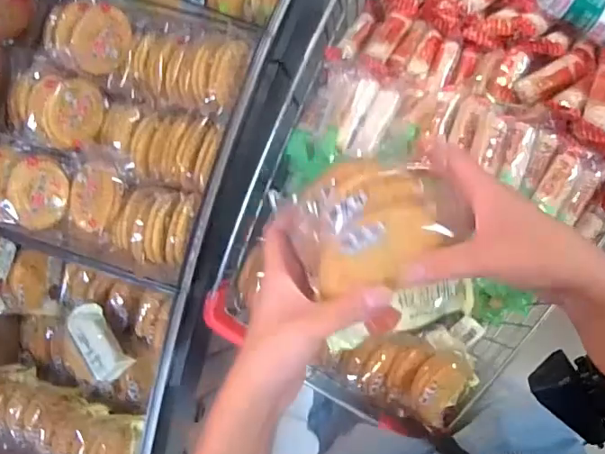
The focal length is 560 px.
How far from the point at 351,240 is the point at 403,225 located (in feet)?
0.12

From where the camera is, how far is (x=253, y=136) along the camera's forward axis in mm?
778

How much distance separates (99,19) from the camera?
1.938 feet

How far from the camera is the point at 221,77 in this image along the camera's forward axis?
0.59 m

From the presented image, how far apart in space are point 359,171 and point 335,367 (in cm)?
39.9

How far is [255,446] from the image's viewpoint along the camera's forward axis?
33.1 centimetres

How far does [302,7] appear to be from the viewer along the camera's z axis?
2.612ft

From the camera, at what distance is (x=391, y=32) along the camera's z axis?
0.67 m

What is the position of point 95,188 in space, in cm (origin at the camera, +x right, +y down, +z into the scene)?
(-23.9, -4.6, 60.6)

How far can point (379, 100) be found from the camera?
2.017 feet

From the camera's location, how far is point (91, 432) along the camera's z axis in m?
0.63

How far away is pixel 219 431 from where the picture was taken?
0.32 m

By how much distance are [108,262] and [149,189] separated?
0.325ft

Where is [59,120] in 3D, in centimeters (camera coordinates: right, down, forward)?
(-28.8, -12.7, 60.1)

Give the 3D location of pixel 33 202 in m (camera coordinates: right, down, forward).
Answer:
(-0.321, -0.033, 0.605)
